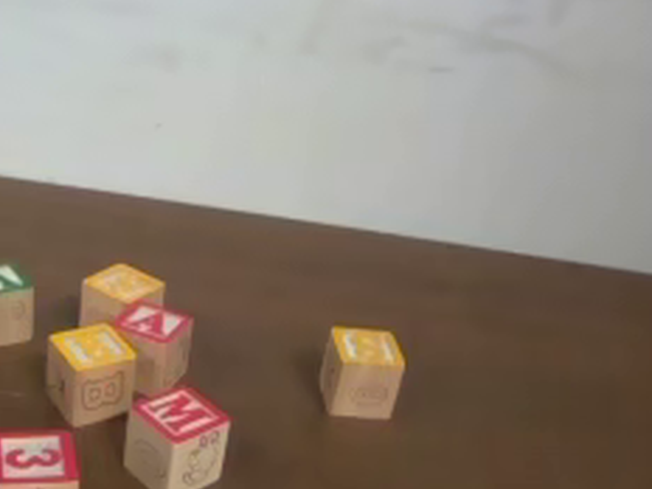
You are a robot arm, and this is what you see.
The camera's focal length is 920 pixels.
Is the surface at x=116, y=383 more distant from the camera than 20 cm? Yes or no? Yes
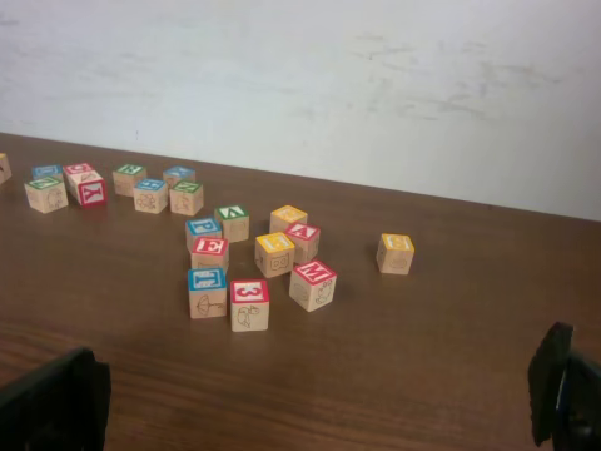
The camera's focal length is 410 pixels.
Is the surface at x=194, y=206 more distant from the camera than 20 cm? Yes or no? Yes
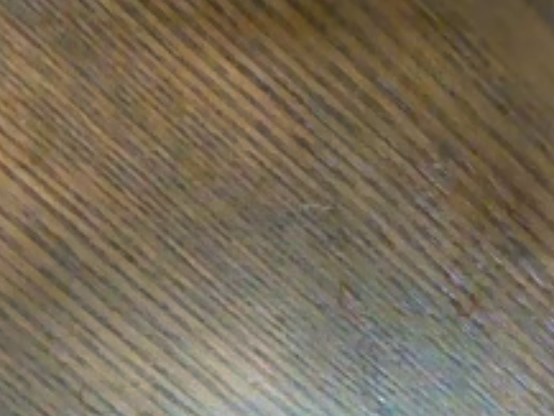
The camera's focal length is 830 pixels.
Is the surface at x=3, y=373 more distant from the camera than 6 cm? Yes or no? Yes
